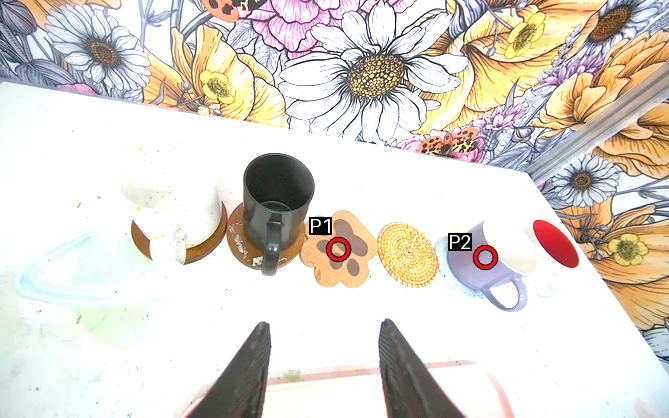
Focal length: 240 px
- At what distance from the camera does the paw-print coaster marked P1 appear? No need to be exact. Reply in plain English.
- Judging by eye, the paw-print coaster marked P1 is 355 millimeters from the camera.
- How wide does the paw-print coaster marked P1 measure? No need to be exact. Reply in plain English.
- The true width of the paw-print coaster marked P1 is 117 millimeters.
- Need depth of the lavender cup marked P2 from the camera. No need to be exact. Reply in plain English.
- Looking through the camera, the lavender cup marked P2 is about 329 millimeters away.
